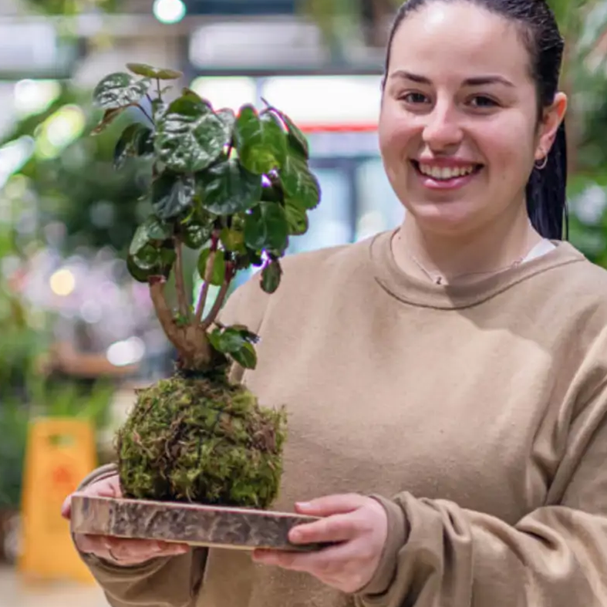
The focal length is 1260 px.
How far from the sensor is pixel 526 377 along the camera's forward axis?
1.52 metres

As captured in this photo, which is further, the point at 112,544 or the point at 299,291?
the point at 299,291

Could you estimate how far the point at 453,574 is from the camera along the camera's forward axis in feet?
4.59

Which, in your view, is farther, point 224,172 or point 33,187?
point 33,187

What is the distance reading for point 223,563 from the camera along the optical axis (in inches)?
64.7

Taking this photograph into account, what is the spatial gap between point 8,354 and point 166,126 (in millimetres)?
6395

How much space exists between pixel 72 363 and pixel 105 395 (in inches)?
46.8

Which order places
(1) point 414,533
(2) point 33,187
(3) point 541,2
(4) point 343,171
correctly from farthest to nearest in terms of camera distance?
(4) point 343,171
(2) point 33,187
(3) point 541,2
(1) point 414,533

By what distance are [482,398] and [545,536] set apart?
0.60 ft

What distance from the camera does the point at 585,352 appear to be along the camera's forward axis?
1537 mm

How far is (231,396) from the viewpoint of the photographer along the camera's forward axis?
1517 mm

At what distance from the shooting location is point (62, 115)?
317 inches

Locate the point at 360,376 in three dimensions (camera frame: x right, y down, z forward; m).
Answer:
(0.07, 0.09, 1.60)

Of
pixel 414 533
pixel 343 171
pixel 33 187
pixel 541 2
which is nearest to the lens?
pixel 414 533

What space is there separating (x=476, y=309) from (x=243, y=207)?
0.36 m

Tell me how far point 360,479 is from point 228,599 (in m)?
0.25

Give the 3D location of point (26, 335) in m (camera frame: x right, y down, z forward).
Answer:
(-1.69, 0.20, 7.74)

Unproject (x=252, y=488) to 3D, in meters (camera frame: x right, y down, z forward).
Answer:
(-0.06, 0.21, 1.47)

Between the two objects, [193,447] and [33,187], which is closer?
[193,447]

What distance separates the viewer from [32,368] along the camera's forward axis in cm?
760

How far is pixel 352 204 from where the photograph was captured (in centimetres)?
1085

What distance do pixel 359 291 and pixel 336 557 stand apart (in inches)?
18.7

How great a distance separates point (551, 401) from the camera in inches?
59.8
